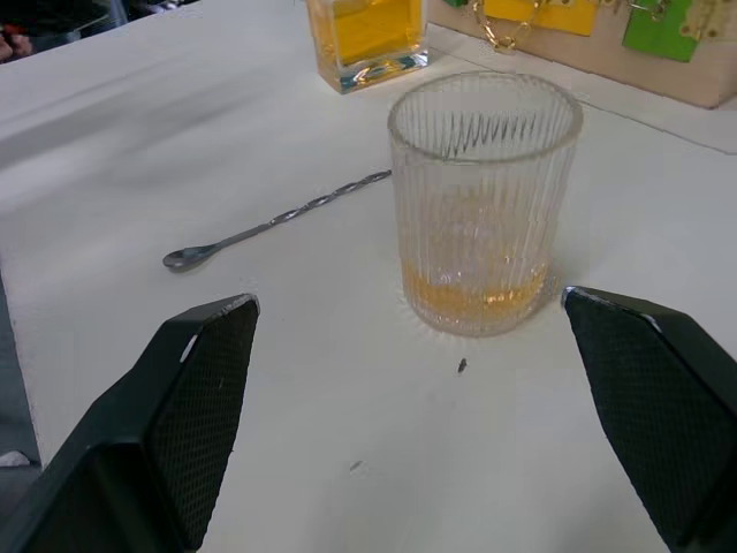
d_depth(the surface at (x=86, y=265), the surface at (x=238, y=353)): 182 mm
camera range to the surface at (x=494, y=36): 407 mm
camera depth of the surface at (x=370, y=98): 383 mm
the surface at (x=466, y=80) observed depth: 186 mm
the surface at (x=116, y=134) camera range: 384 mm
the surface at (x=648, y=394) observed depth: 74 mm
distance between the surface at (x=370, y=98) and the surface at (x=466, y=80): 212 mm
